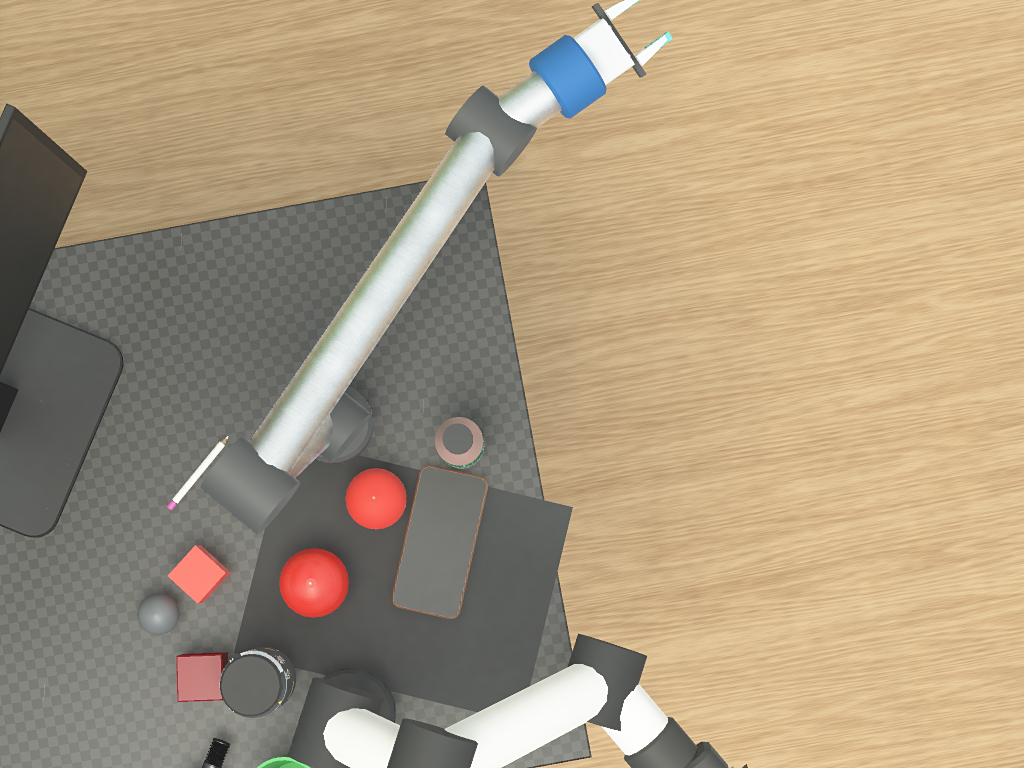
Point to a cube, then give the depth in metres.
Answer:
(199, 574), 2.240 metres

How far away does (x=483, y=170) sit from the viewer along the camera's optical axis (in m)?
2.175

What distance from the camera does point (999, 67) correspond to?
309.9 cm

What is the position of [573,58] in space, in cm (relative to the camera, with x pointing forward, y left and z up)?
(217.6, -6.1, 32.2)

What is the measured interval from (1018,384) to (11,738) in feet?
4.931

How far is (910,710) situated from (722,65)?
93.6 cm

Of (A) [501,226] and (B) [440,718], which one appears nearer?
(B) [440,718]

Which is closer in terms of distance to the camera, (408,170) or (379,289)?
(379,289)

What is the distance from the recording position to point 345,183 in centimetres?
309.0

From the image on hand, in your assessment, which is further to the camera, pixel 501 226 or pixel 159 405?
pixel 501 226

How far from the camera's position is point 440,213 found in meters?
2.144

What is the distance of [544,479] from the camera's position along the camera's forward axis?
305.7 centimetres

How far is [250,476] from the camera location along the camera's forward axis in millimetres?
2015

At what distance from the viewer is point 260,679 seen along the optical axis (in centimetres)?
215.1

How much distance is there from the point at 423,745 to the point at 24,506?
1.939 ft

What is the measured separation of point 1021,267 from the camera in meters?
3.077

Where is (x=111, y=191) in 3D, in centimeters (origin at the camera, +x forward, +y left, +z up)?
(309.0, 56.3, 27.0)

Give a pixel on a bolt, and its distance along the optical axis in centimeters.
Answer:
(216, 754), 223.6 centimeters

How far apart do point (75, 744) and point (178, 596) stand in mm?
184
